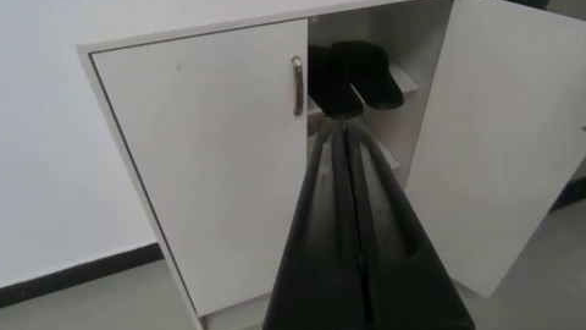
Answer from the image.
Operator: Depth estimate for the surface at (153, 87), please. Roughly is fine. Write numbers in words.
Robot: forty-nine centimetres
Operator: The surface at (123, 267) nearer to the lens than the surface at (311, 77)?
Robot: nope
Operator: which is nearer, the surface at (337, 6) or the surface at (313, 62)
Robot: the surface at (337, 6)
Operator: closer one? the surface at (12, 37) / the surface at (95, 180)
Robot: the surface at (12, 37)
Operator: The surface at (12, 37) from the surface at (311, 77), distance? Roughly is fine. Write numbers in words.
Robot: fifty-two centimetres
